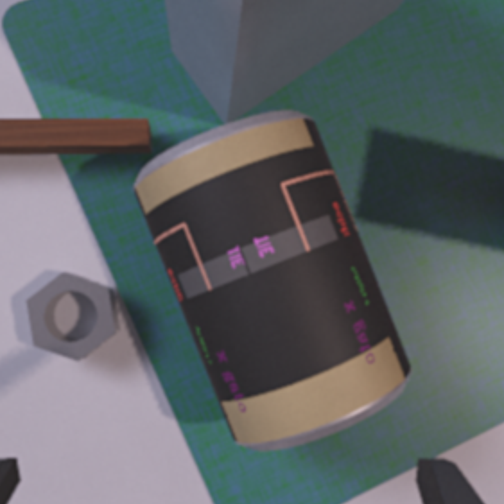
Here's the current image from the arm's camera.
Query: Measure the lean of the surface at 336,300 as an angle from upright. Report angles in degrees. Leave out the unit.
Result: 69
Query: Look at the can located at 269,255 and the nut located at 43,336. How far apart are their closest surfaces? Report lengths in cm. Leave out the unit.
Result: 2.8
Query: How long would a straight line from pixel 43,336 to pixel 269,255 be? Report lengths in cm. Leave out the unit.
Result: 10.7
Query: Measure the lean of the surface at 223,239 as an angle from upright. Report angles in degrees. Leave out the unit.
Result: 67
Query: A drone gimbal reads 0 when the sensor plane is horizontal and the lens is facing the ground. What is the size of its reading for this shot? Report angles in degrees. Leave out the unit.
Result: 6
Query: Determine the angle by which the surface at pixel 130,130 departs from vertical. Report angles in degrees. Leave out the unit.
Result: 90
